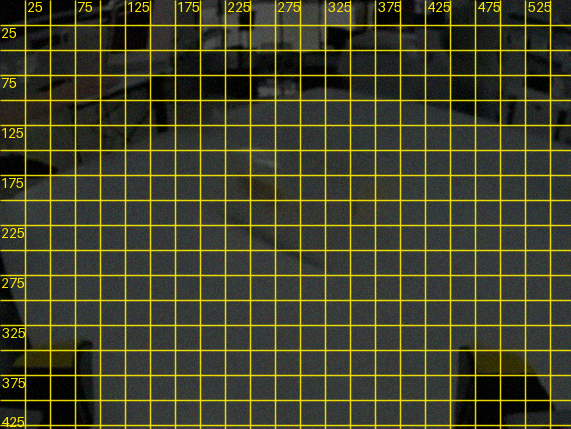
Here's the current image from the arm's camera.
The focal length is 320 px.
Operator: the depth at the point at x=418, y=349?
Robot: 8.6 inches
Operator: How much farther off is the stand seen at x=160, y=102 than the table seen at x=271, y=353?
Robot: 26.2 inches
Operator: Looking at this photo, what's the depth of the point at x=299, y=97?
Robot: 41.7 inches
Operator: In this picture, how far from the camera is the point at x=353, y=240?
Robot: 13.6 inches
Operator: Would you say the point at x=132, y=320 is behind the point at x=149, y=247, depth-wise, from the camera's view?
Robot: no
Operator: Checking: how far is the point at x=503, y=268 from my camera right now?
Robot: 11.4 inches
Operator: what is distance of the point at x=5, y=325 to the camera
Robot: 9.1 inches
